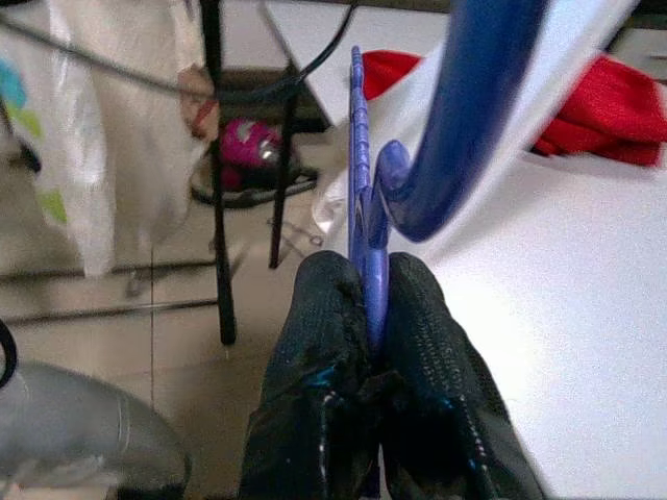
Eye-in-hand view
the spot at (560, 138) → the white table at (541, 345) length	319 mm
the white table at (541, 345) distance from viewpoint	292 mm
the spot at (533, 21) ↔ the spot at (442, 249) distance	298 mm
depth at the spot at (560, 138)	506 mm
